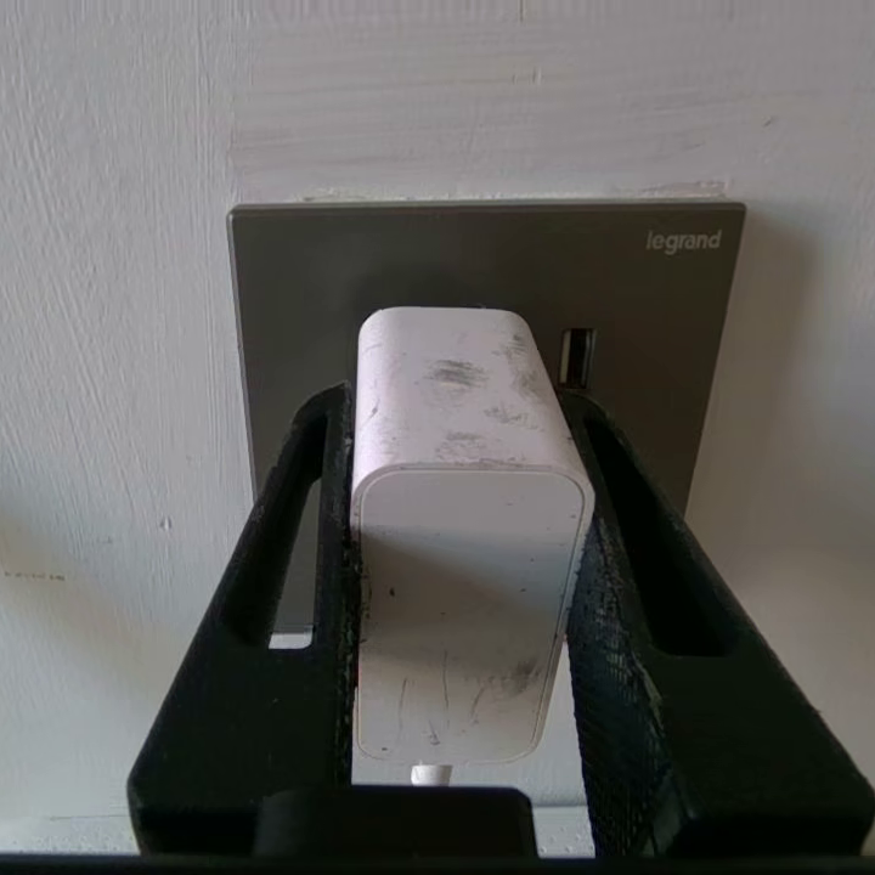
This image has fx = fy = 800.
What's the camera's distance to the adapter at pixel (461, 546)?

3.9 inches

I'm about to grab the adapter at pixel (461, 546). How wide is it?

1.1 inches

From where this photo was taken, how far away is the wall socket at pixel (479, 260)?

5.6 inches

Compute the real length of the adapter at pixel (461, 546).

2.8 inches

